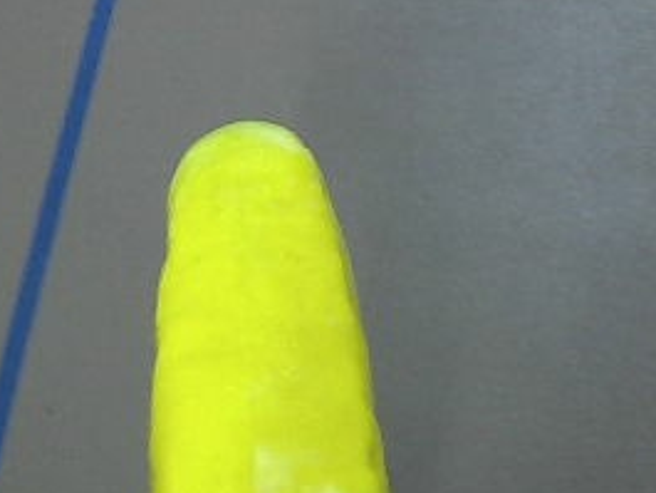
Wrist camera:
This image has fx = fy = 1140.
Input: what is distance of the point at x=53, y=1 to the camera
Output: 506 mm
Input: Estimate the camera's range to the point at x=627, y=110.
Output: 457 mm
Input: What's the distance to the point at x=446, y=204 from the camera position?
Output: 453 mm
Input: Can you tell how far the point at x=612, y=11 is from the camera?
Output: 471 mm
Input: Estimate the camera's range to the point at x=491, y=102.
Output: 464 mm
